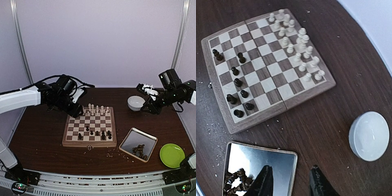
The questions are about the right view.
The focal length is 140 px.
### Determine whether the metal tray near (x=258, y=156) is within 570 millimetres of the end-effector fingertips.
yes

